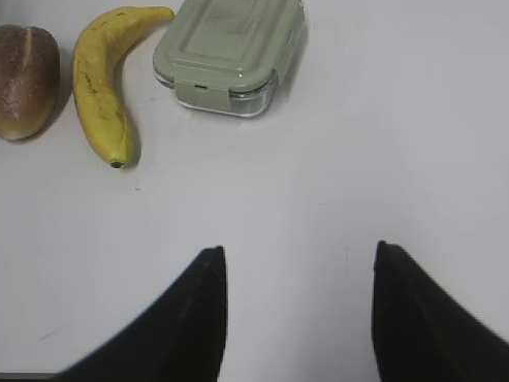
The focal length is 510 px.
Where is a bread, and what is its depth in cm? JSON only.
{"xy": [13, 78], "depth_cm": 40.8}
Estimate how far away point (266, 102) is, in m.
0.428
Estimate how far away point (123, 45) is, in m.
0.484
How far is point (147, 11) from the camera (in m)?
0.497
